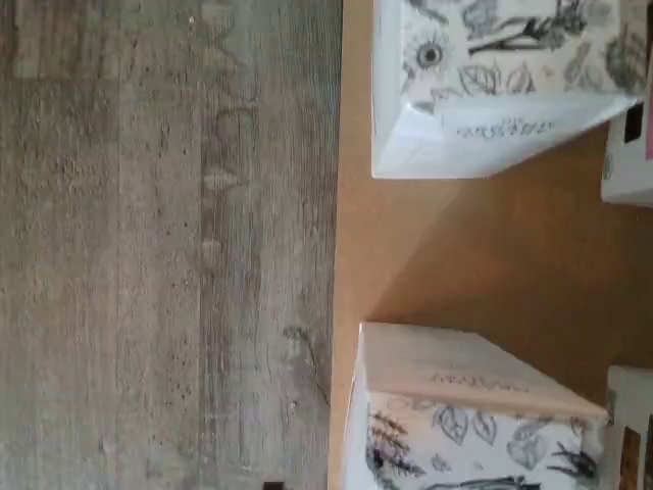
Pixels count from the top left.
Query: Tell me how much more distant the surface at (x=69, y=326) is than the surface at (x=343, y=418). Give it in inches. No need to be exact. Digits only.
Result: 3
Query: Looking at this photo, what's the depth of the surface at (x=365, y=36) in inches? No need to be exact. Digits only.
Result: 13
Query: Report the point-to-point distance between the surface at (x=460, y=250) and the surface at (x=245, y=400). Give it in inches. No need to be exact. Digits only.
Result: 7
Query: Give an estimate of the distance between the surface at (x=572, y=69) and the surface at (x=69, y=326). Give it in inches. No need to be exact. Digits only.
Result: 14
